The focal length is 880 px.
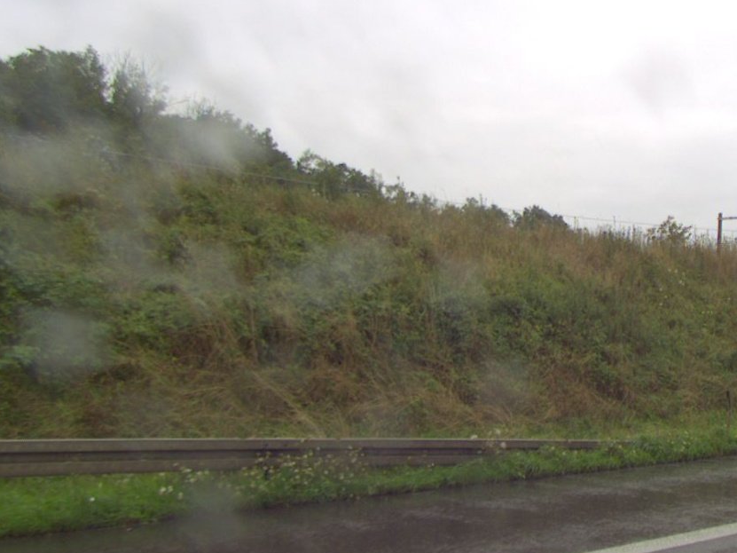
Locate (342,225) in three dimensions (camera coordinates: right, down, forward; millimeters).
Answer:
(-508, -1035, 19424)

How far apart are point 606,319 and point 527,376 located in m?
3.58

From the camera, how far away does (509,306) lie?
17910 mm

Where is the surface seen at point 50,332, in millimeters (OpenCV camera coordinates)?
(-4227, 753, 12658)

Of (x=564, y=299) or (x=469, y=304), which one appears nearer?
(x=469, y=304)

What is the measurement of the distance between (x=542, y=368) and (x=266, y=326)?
5.54m

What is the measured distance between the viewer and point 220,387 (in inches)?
517

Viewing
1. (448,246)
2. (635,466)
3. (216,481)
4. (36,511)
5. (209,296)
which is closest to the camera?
(36,511)

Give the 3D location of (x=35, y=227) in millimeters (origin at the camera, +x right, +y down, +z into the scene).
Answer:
(-5119, -695, 14761)

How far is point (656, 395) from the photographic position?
17.3m

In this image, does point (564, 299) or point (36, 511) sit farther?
point (564, 299)

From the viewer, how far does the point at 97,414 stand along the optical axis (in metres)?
11.7

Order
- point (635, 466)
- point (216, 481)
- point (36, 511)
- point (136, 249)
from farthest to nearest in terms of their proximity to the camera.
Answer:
1. point (136, 249)
2. point (635, 466)
3. point (216, 481)
4. point (36, 511)

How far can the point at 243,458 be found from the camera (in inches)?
362

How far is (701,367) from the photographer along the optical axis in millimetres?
19277

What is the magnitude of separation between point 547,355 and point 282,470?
29.1 ft

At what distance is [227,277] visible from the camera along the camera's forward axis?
15.7 meters

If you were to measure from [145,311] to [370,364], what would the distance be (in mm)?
3540

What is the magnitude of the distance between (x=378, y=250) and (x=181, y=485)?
31.4 feet

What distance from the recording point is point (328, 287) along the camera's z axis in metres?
16.0

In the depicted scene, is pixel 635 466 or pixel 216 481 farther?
pixel 635 466

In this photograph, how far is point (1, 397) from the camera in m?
11.6

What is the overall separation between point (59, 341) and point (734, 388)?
1374 cm
